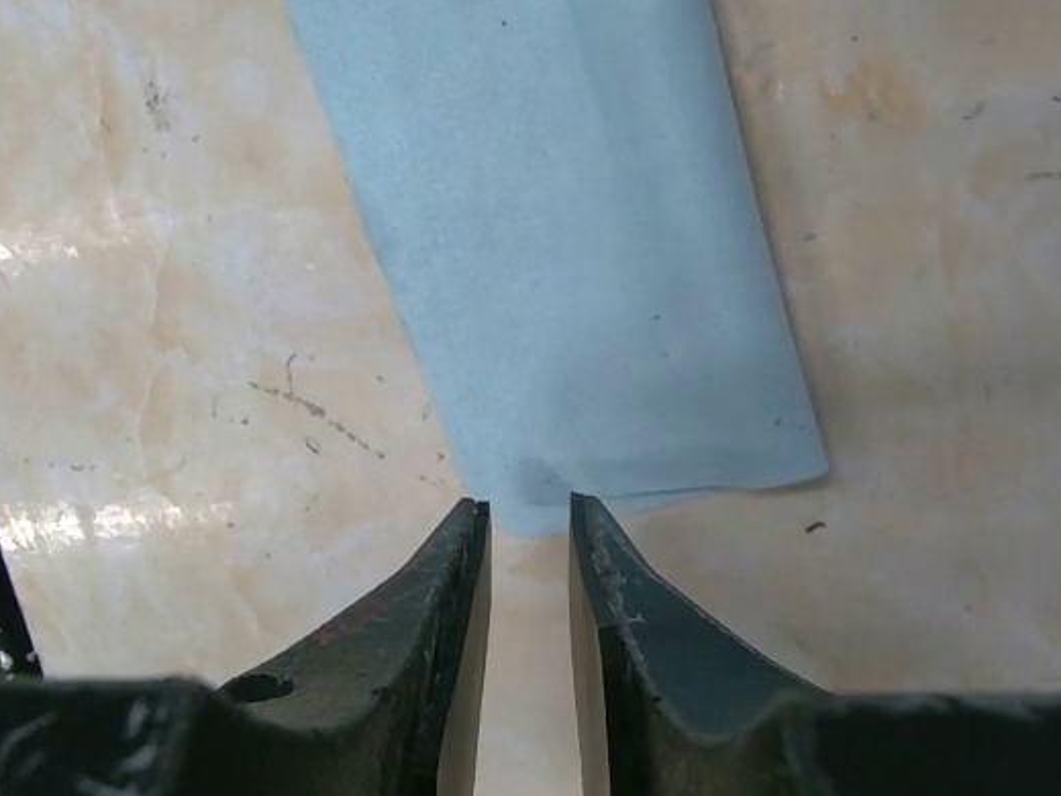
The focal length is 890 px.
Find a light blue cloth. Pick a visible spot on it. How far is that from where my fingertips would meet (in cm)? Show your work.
Where the fingertips would meet: at (527, 518), depth ≈ 14.9 cm
Light blue cloth: at (498, 17), depth ≈ 15.0 cm
Ahead = object depth - fingertip depth = 15.0 - 14.9 = 0.1 cm
Right of the fingertips ≈ -0.5 cm
Down from the fingertips ≈ -8.5 cm
Distance = √(ahead² + right² + down²) = √(0.1² + (-0.5)² + (-8.5)²) = 8.5 cm
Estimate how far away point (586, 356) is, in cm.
16.2
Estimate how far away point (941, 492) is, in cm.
15.2
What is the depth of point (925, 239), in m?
0.14
